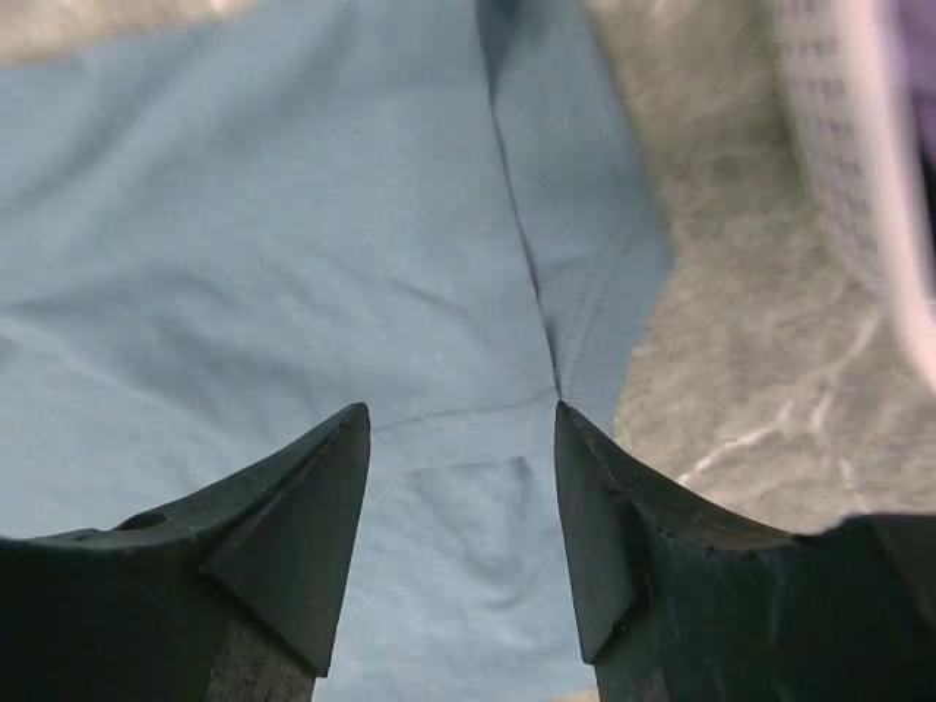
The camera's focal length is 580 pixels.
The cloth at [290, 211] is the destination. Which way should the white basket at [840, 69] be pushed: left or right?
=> left
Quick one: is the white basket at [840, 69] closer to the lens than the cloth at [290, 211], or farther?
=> closer
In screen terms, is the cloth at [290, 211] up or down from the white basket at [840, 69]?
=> down
